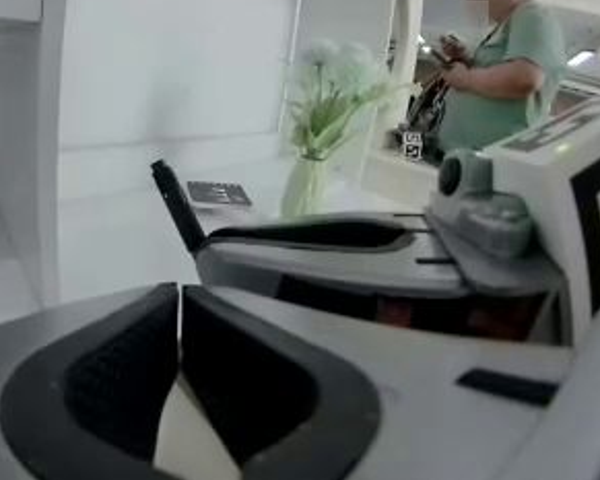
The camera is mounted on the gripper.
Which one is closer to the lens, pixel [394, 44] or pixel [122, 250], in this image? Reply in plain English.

From the camera's viewpoint, the closer of pixel [394, 44] and pixel [122, 250] is pixel [122, 250].

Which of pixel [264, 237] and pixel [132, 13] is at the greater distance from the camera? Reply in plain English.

Between pixel [264, 237] and pixel [132, 13], the one lying at greater depth is pixel [132, 13].

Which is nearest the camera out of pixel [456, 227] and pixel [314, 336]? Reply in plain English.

Comparing how far pixel [456, 227] and pixel [314, 336] are from the camera, the nearer is pixel [314, 336].

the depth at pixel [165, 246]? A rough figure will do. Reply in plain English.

Pixel [165, 246] lies at roughly 38cm from the camera.

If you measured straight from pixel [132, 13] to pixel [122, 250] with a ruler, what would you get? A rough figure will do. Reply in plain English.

distance from pixel [132, 13] to pixel [122, 250] is roughly 36cm

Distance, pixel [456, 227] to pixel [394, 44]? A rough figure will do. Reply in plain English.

Measured in 3D, the distance from pixel [456, 227] to pixel [394, 44] is 188cm.

